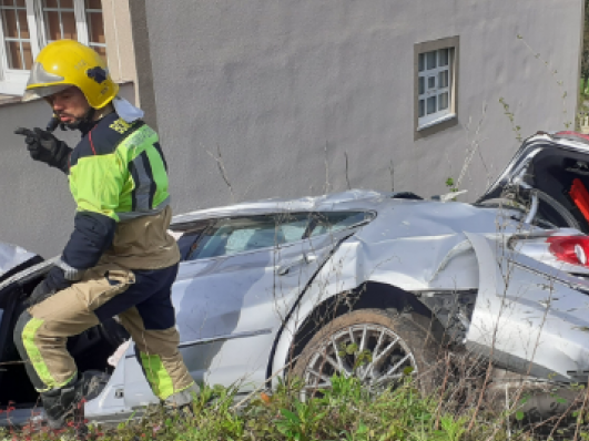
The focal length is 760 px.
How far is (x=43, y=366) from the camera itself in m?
3.58

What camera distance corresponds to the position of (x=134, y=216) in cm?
354

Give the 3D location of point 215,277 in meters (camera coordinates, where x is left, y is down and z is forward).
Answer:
(0.42, 0.30, 3.98)

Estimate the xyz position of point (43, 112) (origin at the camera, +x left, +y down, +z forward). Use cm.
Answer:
(207, -89, 625)

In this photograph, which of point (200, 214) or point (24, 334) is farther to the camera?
point (200, 214)

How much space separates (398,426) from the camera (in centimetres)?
302

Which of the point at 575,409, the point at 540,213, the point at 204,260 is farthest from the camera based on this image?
the point at 540,213

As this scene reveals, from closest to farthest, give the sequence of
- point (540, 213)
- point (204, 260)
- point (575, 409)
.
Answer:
point (575, 409) → point (204, 260) → point (540, 213)

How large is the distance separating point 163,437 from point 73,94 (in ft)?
5.37

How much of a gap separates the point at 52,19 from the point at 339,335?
19.0 feet

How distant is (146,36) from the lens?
7.05 m

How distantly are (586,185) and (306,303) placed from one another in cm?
258

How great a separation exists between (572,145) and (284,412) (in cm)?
307

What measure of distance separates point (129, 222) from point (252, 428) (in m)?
1.16

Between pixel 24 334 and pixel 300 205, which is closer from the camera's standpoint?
pixel 24 334

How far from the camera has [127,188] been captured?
11.3ft

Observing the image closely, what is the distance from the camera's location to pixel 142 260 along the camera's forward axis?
362 cm

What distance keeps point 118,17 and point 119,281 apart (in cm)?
405

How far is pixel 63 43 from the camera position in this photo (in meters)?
3.59

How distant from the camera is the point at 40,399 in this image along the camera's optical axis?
3807 millimetres

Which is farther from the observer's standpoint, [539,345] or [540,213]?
[540,213]

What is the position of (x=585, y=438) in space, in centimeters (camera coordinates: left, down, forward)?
(-119, 89, 310)

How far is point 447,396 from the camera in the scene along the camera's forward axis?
3.45 metres
